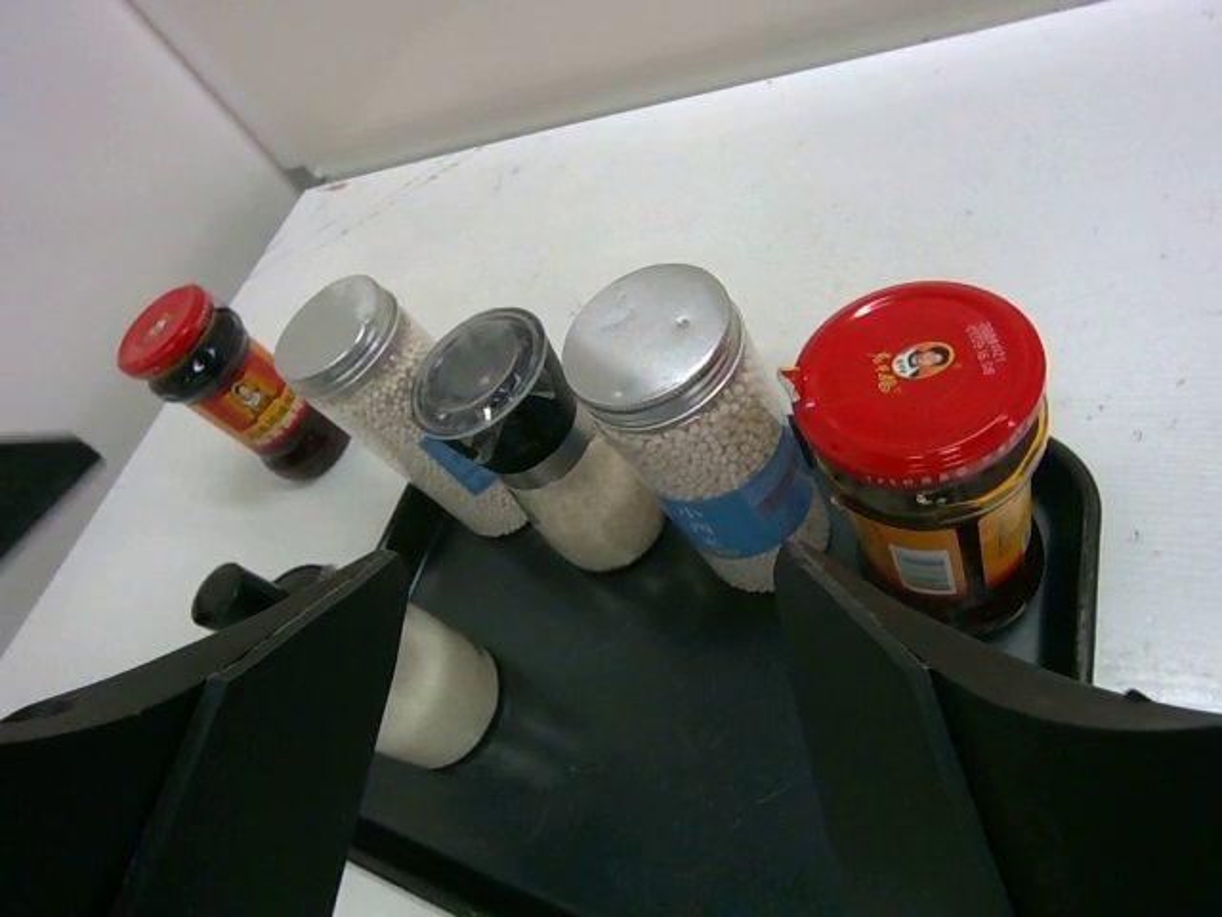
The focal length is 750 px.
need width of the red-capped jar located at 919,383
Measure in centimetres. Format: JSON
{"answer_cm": 6.1}
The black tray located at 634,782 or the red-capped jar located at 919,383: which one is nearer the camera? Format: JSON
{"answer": "red-capped jar"}
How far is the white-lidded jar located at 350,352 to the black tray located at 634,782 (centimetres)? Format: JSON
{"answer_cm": 21.3}
